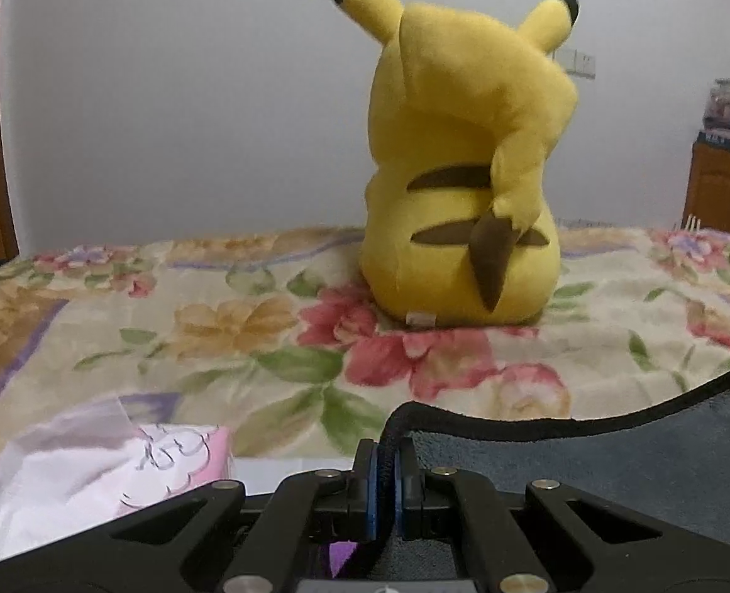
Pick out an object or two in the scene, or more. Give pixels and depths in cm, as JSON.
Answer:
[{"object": "pink tissue pack", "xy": [177, 459], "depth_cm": 20.5}, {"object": "yellow Pikachu plush", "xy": [467, 171], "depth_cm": 46.1}, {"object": "floral bedspread", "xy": [259, 334], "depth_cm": 49.1}, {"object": "towel", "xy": [605, 473], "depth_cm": 18.4}]

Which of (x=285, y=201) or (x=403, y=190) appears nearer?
(x=403, y=190)

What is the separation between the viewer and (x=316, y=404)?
0.380 metres

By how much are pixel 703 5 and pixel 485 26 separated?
1691mm

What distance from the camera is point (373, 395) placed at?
0.395 m

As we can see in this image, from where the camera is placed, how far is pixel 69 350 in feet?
1.395

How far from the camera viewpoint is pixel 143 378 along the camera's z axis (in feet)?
1.342

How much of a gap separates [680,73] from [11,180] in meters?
2.473

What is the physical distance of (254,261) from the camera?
0.674 meters

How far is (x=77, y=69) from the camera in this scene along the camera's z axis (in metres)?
1.184

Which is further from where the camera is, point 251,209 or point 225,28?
point 251,209

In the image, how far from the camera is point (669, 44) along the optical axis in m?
1.282

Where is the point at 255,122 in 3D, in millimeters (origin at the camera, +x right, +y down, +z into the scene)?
(-337, -538, 1344)

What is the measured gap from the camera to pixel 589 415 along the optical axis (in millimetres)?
363

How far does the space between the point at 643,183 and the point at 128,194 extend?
183.2 centimetres

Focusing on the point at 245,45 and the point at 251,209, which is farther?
the point at 251,209

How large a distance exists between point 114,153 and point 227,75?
444 mm

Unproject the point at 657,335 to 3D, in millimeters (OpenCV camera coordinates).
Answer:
(353, 40, 487)
